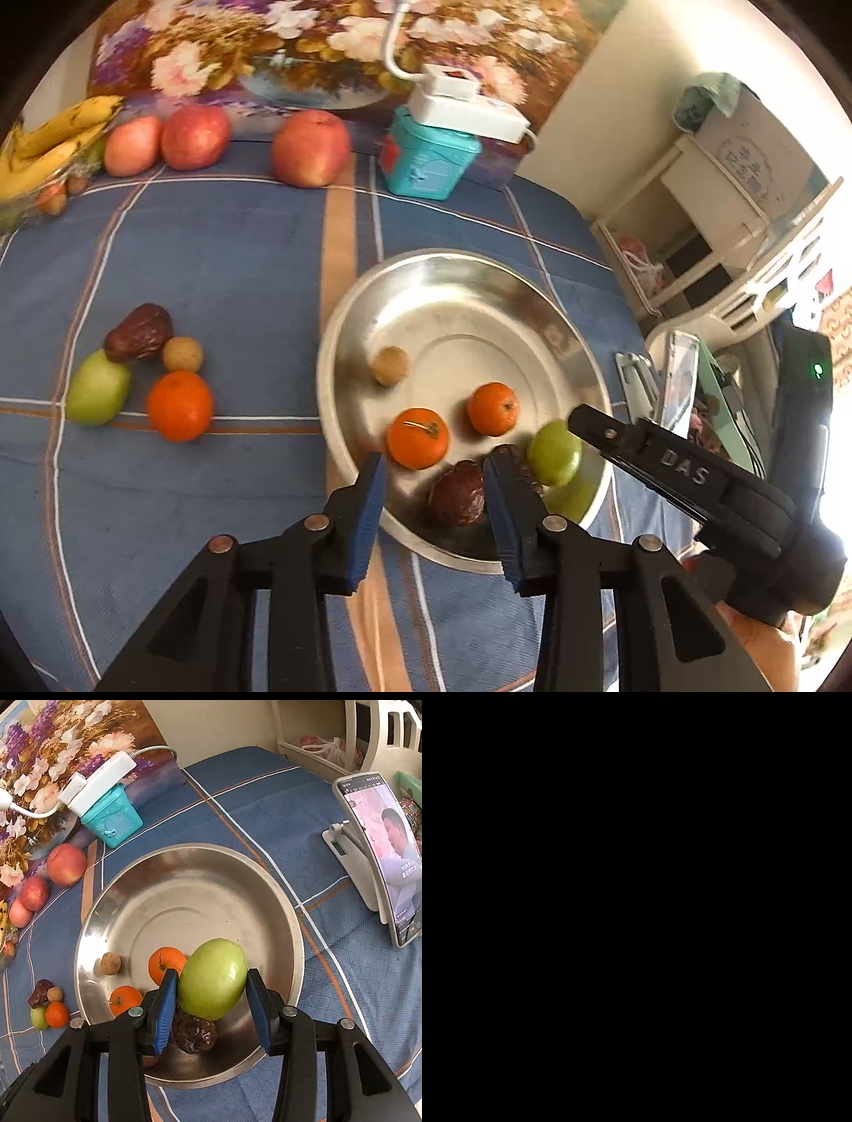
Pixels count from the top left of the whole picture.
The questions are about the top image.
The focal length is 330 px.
Which of the two, pixel (658, 138) or the dark wrinkled date at pixel (457, 500), is further from the camera?
pixel (658, 138)
does pixel (595, 289) exceed 0.78 m in distance from the camera
Yes or no?
no
From the viewpoint of this shot, is the steel plate at pixel (463, 299) under 0.2 m away? Yes or no?
no
Depth of the tan longan at pixel (389, 365) from the viewer, in meters?
0.200
